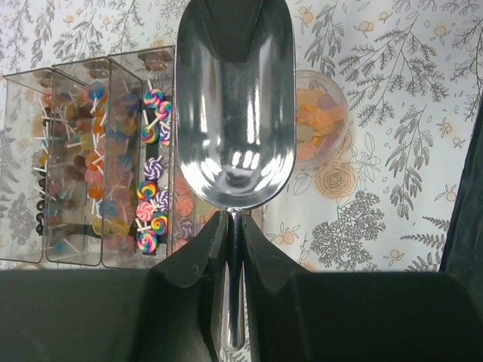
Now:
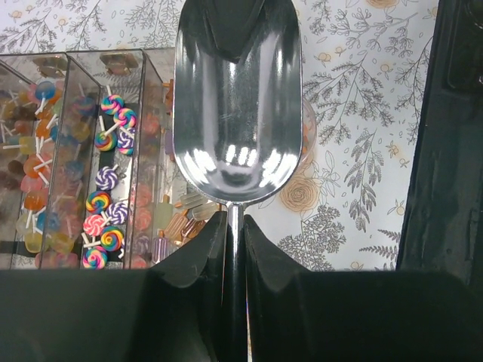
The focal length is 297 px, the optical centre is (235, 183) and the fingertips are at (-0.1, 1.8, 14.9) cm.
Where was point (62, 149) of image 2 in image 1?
[113, 144]
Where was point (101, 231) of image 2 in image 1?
[151, 216]
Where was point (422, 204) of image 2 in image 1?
[479, 188]
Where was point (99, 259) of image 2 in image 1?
[150, 241]
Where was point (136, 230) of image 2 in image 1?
[179, 216]
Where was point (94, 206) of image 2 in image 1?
[144, 194]
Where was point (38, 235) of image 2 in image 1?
[100, 221]
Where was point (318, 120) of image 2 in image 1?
[357, 99]
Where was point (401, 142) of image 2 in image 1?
[456, 118]
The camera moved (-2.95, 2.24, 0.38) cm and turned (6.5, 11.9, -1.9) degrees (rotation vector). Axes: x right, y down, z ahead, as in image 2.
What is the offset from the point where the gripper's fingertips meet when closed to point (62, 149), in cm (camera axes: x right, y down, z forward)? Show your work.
Same point in image 1: (113, 144)
Lens distortion: small
Without the rotation = (113, 144) rotated by (-6.5, -11.9, 1.9) degrees = (36, 170)
Disparity in x = 36 - 62 = -26 px
Pixels from centre = 36 - 235 = -199 px
Depth = (focal length * move right - pixels from centre * move ahead) / disparity = (297 * (-2.95) - (-199) * 0.38) / (-26) = (-876.15 - (-75.62)) / (-26) = -800.53 / (-26) = 30.8 cm
Right of the camera ~ -18.2 cm
Down from the camera ~ -3.6 cm
From the fingertips = (right, down, depth) - fingertips = (-18.2, -3.6, 30.8) - (-0.1, 1.8, 14.9) = (-18.1, -5.4, 15.9) cm
Between the fingers? no
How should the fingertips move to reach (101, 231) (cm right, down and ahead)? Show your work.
Same point in image 1: (151, 216)
Lens distortion: small
Without the rotation = (151, 216) rotated by (-6.5, -11.9, 1.9) degrees = (75, 251)
Disparity in x = 75 - 101 = -26 px
Pixels from centre = 75 - 235 = -160 px
Depth = (focal length * move right - pixels from centre * move ahead) / disparity = (297 * (-2.95) - (-160) * 0.38) / (-26) = (-876.15 - (-60.8)) / (-26) = -815.35 / (-26) = 31.4 cm
Right of the camera = (x - centre x) * depth / focal length = (101 - 235) * 31.4 / 297 = -14.2 cm
Down from the camera = (y - centre y) * depth / focal length = (231 - 183) * 31.4 / 297 = 5.1 cm
From the fingertips = (right, down, depth) - fingertips = (-14.2, 5.1, 31.4) - (-0.1, 1.8, 14.9) = (-14.1, 3.3, 16.5) cm
Between the fingers? no
